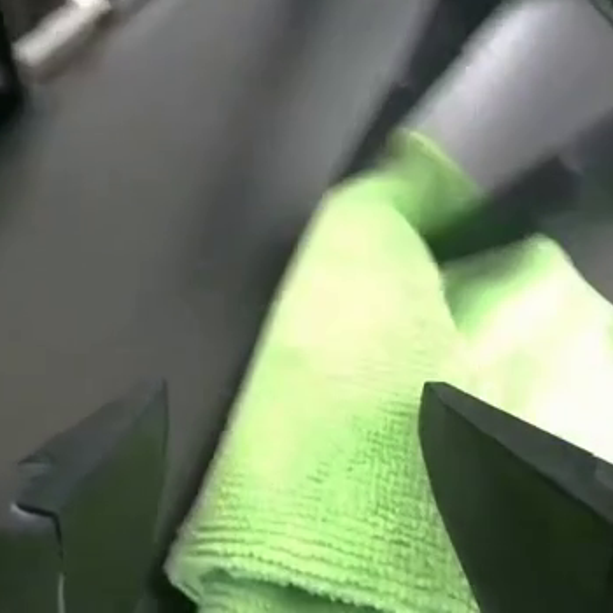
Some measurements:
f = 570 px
According to the camera on the gripper, do we move up or down to point at the towel at pixel (314,535)?
down
